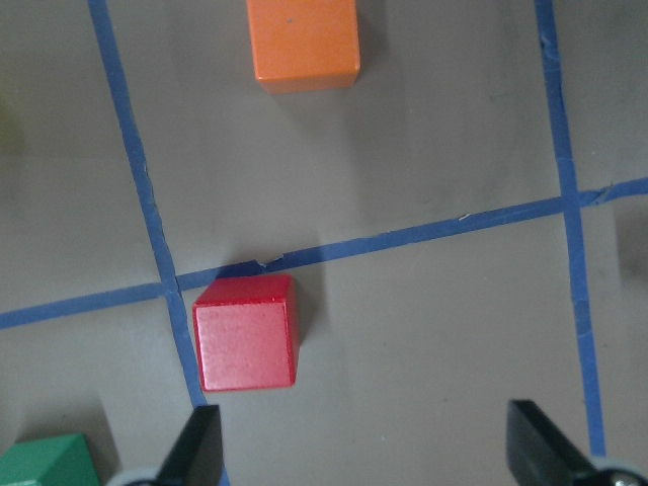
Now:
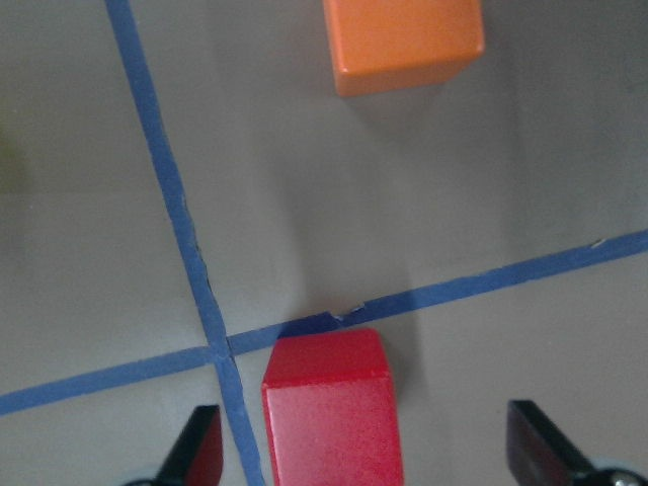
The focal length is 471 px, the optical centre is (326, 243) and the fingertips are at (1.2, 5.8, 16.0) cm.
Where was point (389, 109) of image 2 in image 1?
[306, 105]
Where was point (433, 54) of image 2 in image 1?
[322, 70]
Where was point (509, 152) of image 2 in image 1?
[397, 144]
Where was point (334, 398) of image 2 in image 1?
[245, 316]
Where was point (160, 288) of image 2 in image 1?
[125, 235]
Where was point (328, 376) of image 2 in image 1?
[241, 300]
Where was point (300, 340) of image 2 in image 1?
[231, 280]
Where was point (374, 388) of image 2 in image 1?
[274, 310]
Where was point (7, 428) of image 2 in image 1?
[2, 341]
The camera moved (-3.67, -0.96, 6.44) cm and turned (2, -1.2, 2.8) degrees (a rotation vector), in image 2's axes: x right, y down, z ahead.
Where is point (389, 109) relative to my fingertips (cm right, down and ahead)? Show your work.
Same point in image 1: (306, 105)
Lens distortion: small
Without the rotation = (306, 105) rotated by (-2, 1.2, -2.8) degrees = (310, 124)
Shift in x = 310 − 389 = -79 px
Pixels from centre = 310 − 326 = -16 px
Depth = (focal length × move right − pixels from centre × move ahead) ÷ shift = (471 × (-3.67) − (-16) × 6.44) ÷ (-79) = (-1728.57 − (-103.04)) ÷ (-79) = -1625.53 ÷ (-79) = 20.6 cm
Right of the camera = (x − centre x) × depth ÷ focal length = (389 − 326) × 20.6 ÷ 471 = 2.8 cm
Down from the camera = (y − centre y) × depth ÷ focal length = (109 − 243) × 20.6 ÷ 471 = -5.9 cm
Offset = (right, down, depth) − fingertips = (2.8, -5.9, 20.6) − (1.2, 5.8, 16.0) = (1.6, -11.7, 4.6) cm
Between the fingers? no
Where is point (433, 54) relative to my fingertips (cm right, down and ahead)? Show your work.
Same point in image 1: (322, 70)
Lens distortion: small
Without the rotation = (322, 70) rotated by (-2, 1.2, -2.8) degrees = (324, 89)
Shift in x = 324 − 433 = -109 px
Pixels from centre = 324 − 326 = -2 px
Depth = (focal length × move right − pixels from centre × move ahead) ÷ shift = (471 × (-3.67) − (-2) × 6.44) ÷ (-109) = (-1728.57 − (-12.88)) ÷ (-109) = -1715.69 ÷ (-109) = 15.7 cm
Right of the camera = (x − centre x) × depth ÷ focal length = (433 − 326) × 15.7 ÷ 471 = 3.6 cm
Down from the camera = (y − centre y) × depth ÷ focal length = (54 − 243) × 15.7 ÷ 471 = -6.3 cm
Offset = (right, down, depth) − fingertips = (3.6, -6.3, 15.7) − (1.2, 5.8, 16.0) = (2.4, -12.1, -0.3) cm
Between the fingers? no
